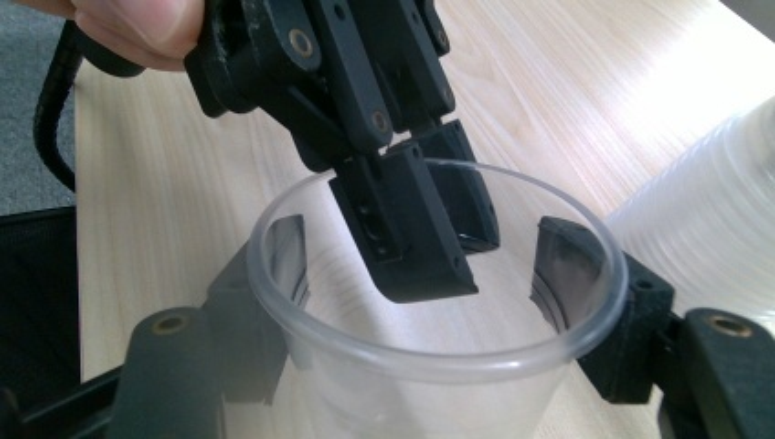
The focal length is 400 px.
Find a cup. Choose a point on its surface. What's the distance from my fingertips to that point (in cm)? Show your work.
Where the fingertips would meet: pixel (418, 242), depth ≈ 11.2 cm
Cup: pixel (443, 368), depth ≈ 5.8 cm
Forward = object depth - fingertip depth = 5.8 - 11.2 = -5.4 cm
Right of the fingertips ≈ -0.1 cm
Down from the fingertips ≈ 1.5 cm
Straight-line distance = √(forward² + right² + down²) = √((-5.4)² + (-0.1)² + 1.5²) = 5.6 cm
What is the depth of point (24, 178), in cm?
78.7
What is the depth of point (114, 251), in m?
0.172
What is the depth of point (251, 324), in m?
0.070
